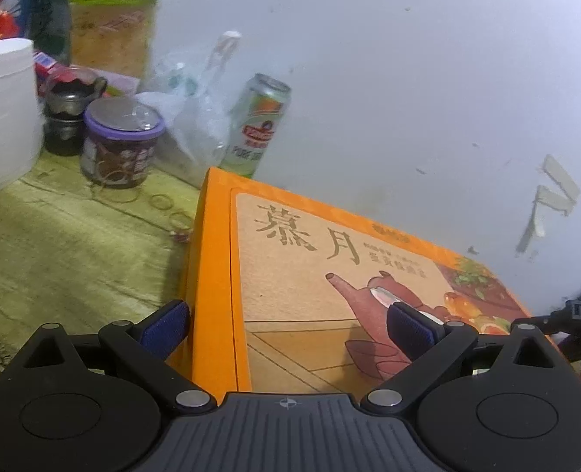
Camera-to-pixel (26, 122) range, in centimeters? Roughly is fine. roughly 25cm
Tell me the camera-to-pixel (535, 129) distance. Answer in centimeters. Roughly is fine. roughly 43cm
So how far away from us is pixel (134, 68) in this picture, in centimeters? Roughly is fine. roughly 40cm
